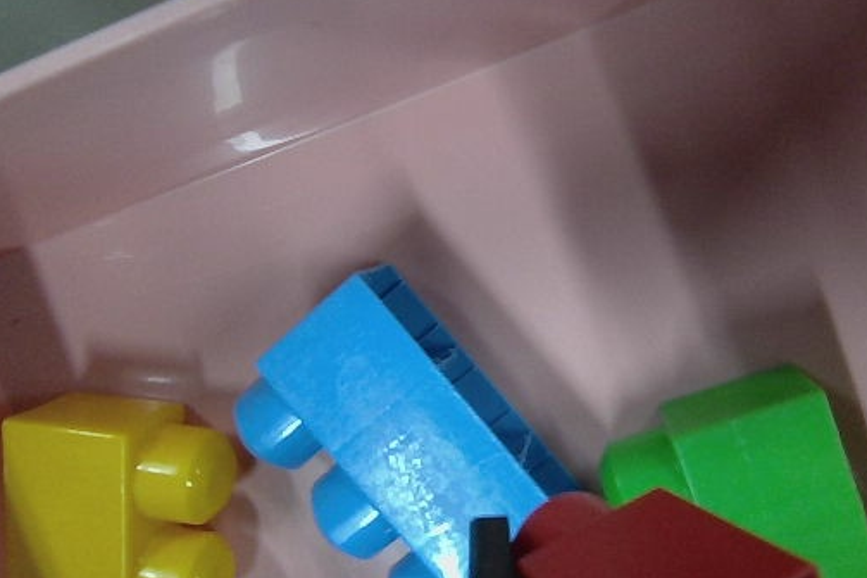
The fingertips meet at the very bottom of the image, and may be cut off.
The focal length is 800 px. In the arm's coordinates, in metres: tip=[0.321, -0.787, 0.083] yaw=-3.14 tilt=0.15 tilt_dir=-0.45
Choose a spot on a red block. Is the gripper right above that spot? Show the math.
Red block: at (669, 571)
Where the gripper would land: (541, 568)
Gap right in the picture ≈ 0.022 m
Gap up in the picture ≈ 0.013 m
Picture right, in the arm's axes = (cos(yaw), sin(yaw)) = (cos(-3.14), sin(-3.14)) = (-1.000, -0.002)
Picture up, in the arm's axes = (-sin(yaw), cos(yaw)) = (0.002, -1.000)
Move = gap right × picture right + gap up × picture up = 0.022 × (-1.000, -0.002) + 0.013 × (0.002, -1.000) = (-0.022, -0.013) m
Goal = tip + move = (0.321, -0.787) + (-0.022, -0.013) = (0.299, -0.800) m
Length of the move = √((-0.022)² + (-0.013)²) = 0.026 m
Lined up (within 0.02 m)? 0.026 ≥ 0.02, so no
